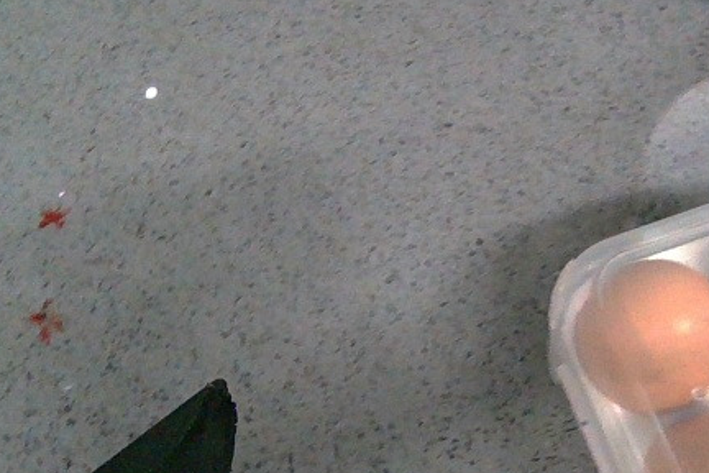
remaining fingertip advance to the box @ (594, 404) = 2.4 inches
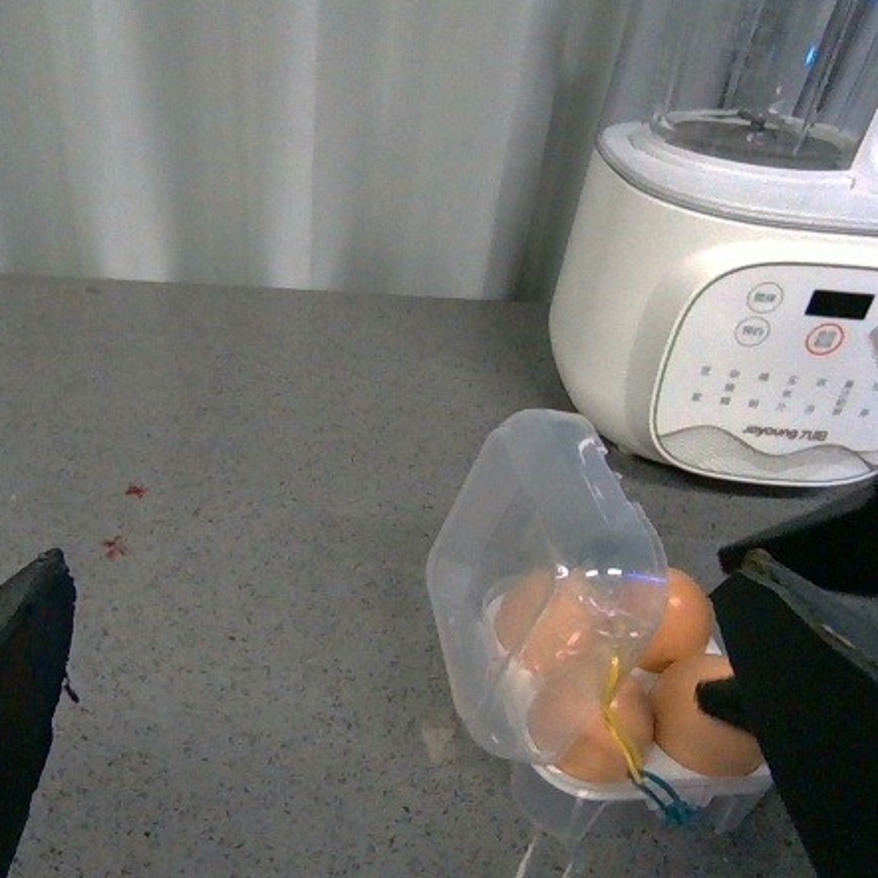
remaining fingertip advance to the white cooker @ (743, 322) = 11.6 inches
